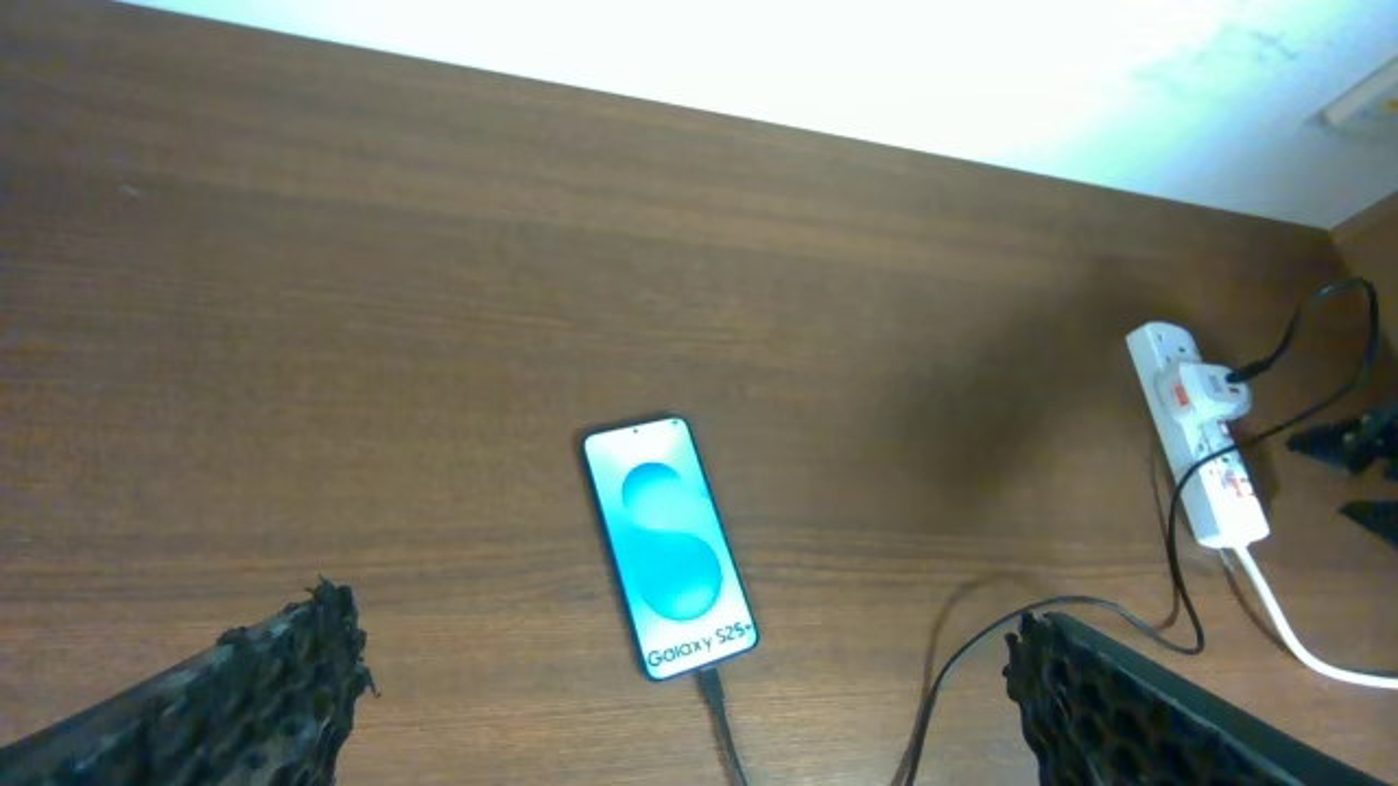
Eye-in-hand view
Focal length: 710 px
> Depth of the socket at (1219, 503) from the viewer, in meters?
0.589 meters.
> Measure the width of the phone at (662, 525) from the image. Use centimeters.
7.2 centimeters.
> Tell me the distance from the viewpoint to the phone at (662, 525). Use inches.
17.9 inches.
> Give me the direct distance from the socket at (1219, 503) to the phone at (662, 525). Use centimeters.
47.9 centimeters.
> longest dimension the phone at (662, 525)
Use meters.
0.158 meters.
